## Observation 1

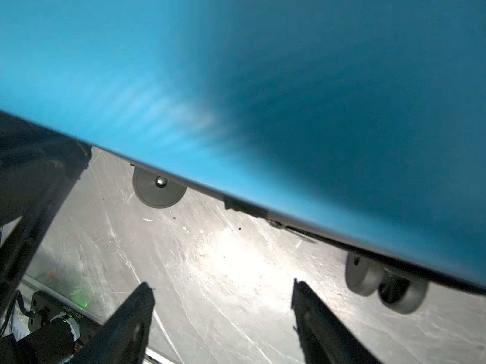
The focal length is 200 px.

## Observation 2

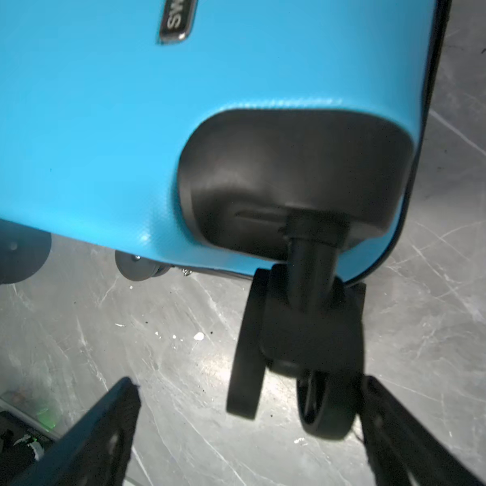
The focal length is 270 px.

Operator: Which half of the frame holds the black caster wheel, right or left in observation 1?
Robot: left
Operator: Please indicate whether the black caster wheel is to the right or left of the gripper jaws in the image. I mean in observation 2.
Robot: right
